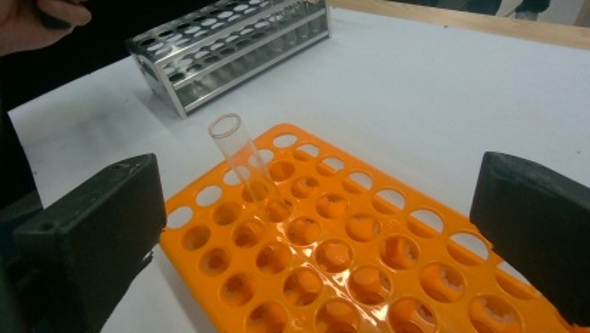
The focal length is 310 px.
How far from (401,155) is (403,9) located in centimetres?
38.1

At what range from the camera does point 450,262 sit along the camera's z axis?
14.3 centimetres

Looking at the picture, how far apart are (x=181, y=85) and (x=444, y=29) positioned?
34.3 centimetres

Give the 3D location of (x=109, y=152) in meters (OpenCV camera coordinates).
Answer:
(-0.205, -0.016, 0.342)

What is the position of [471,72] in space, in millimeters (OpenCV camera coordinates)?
(189, -101, 330)

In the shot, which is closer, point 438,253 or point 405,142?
point 438,253

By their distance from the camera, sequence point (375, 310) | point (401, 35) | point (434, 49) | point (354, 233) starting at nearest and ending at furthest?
point (375, 310)
point (354, 233)
point (434, 49)
point (401, 35)

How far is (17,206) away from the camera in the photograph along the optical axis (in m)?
1.251

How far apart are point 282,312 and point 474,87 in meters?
0.289

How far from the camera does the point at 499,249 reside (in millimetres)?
79

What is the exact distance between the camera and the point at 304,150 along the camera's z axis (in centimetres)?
21.9

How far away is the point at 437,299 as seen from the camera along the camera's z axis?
0.449 ft

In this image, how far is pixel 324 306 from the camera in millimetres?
141

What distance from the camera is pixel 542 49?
337 millimetres

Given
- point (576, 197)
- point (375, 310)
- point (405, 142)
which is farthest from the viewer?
point (405, 142)

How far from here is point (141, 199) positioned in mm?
76

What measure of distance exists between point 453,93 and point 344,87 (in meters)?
0.111

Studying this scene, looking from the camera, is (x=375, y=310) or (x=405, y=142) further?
(x=405, y=142)

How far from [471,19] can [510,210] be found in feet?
1.622

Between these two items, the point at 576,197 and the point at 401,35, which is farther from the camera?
the point at 401,35

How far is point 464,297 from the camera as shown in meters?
0.132

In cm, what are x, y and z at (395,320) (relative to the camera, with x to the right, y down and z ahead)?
(4.3, 6.6, 13.3)

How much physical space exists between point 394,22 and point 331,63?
0.139 meters
